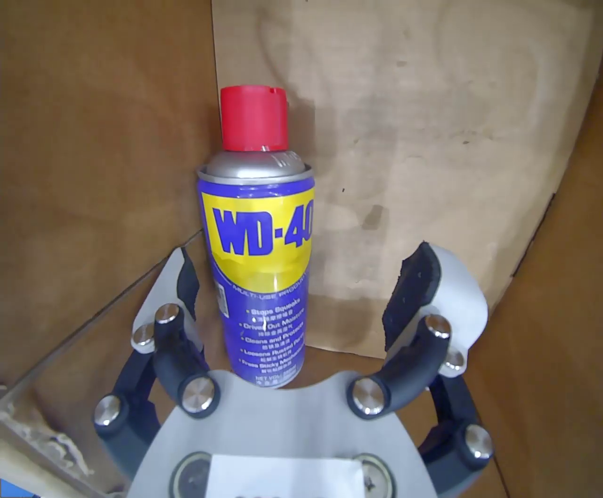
Grasp planning: width of the red cap? No need to be exact.
approx. 3 centimeters

